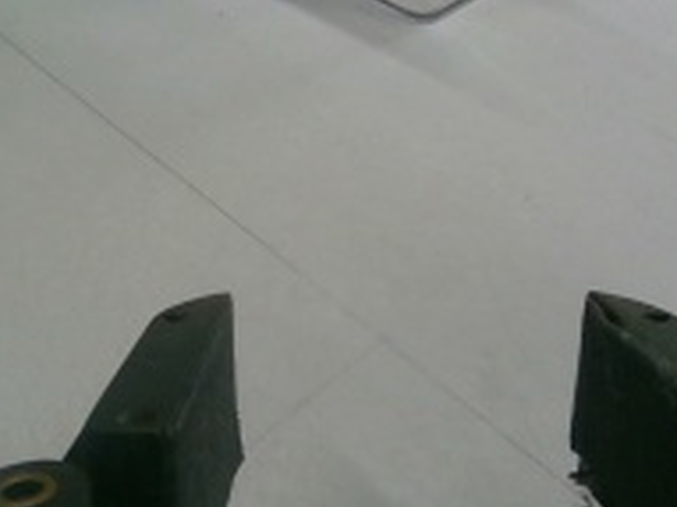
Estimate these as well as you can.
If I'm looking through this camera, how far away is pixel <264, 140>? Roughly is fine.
22 cm

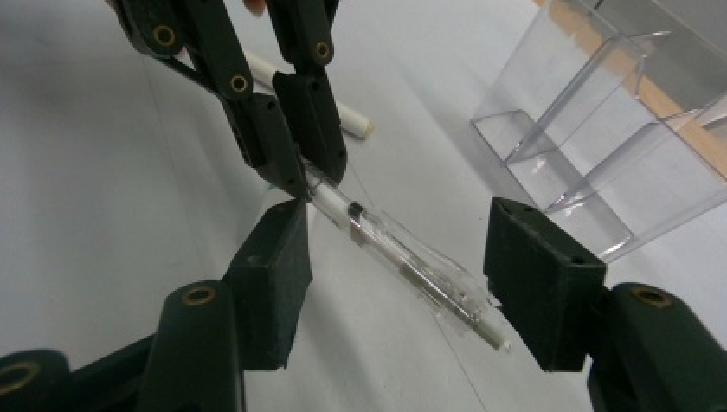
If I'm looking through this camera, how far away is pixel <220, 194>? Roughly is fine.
19 cm

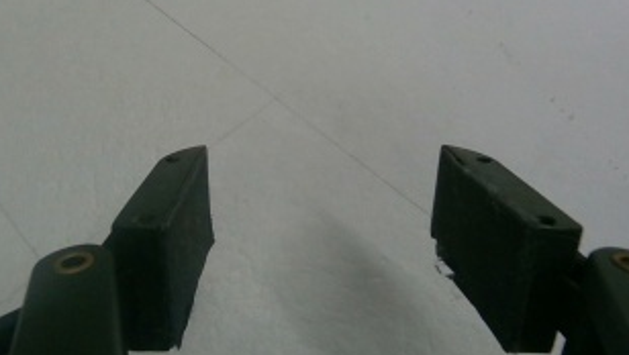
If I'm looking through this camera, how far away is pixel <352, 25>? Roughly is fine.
19 cm

